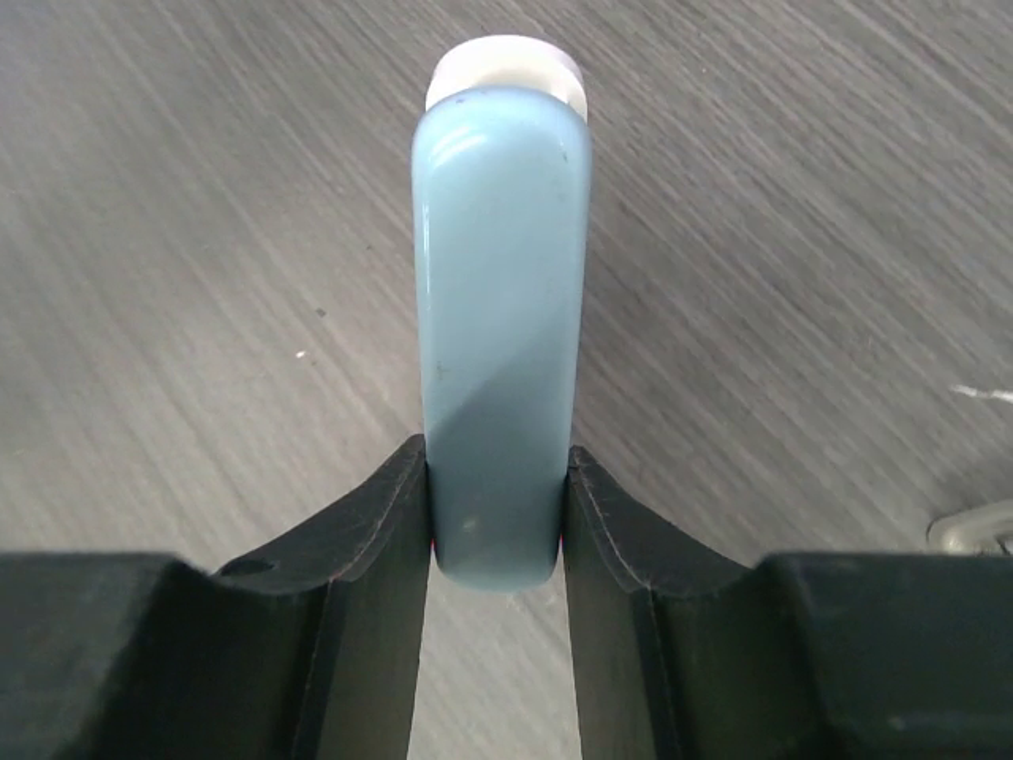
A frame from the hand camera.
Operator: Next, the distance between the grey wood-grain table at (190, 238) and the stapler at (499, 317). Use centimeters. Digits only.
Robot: 19.6
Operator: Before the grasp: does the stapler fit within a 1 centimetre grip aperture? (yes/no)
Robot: no
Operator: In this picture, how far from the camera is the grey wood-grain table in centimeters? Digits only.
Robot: 24.7
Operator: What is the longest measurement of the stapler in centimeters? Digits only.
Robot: 10.6
